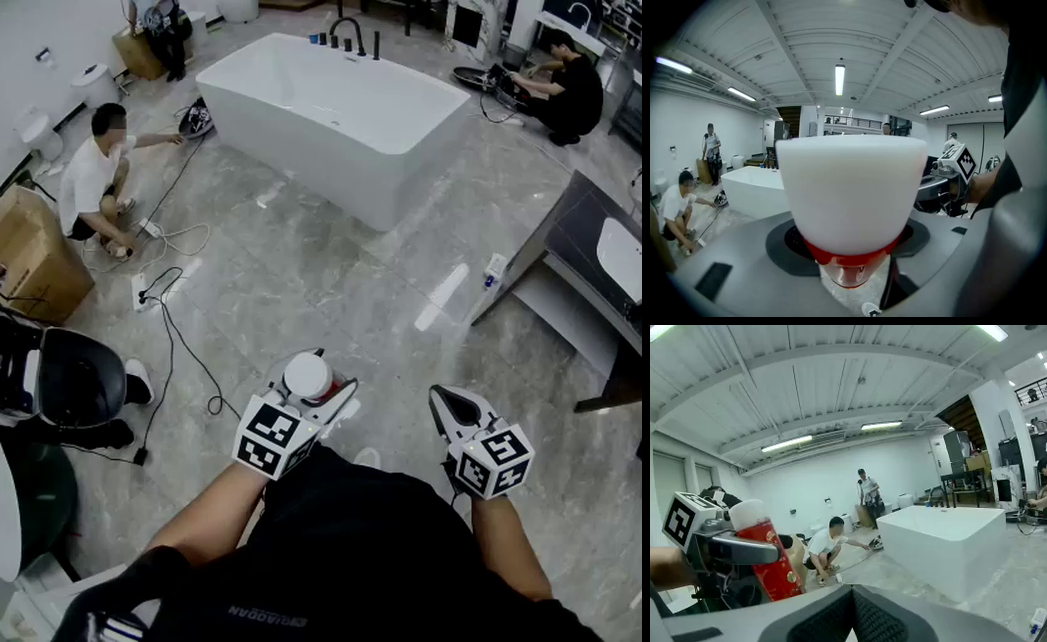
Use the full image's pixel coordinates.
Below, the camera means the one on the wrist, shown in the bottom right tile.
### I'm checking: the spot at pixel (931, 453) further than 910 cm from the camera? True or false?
False.

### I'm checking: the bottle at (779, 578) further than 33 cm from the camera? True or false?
False.

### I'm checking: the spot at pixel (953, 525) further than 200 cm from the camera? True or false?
False.

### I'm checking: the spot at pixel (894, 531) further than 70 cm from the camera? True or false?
True.

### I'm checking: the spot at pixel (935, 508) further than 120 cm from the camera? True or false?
True.

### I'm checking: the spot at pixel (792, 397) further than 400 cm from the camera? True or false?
False.

